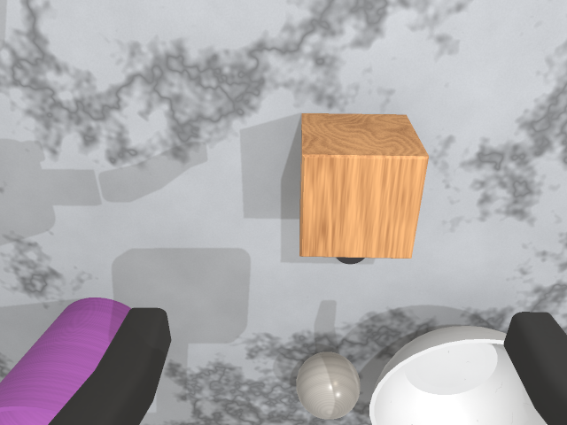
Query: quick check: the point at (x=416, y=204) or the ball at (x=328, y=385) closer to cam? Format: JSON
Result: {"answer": "point at (x=416, y=204)"}
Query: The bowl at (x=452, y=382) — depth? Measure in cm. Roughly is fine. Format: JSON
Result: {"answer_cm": 35}
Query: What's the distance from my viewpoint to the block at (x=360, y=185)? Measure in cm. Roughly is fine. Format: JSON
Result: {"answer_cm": 21}
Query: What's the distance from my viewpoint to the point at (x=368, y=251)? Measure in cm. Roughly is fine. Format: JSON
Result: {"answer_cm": 23}
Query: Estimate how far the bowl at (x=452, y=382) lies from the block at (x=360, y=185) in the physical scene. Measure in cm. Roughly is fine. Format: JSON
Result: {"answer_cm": 21}
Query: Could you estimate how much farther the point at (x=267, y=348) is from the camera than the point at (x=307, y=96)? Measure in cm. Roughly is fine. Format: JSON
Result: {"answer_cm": 9}
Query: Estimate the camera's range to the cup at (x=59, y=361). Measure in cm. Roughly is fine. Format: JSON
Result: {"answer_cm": 26}
